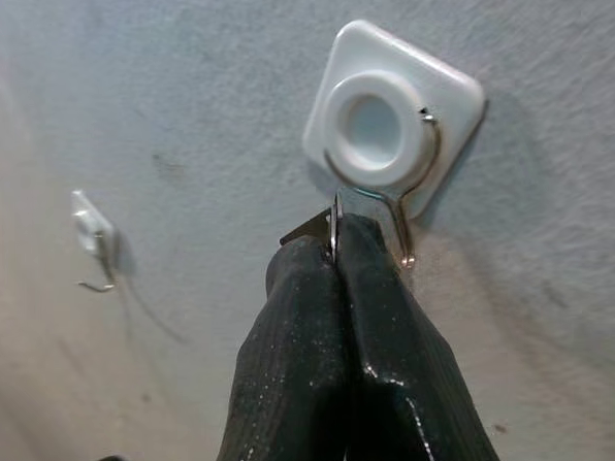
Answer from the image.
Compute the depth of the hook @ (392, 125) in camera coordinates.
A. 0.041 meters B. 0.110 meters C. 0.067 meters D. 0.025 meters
B

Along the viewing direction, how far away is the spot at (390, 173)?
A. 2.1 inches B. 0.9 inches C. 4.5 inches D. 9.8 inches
C

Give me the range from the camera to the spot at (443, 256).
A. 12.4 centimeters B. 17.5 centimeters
A

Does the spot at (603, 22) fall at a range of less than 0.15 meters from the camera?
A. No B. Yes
B

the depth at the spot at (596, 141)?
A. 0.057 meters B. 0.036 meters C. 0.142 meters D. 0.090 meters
D

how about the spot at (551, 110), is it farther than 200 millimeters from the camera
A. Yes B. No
B

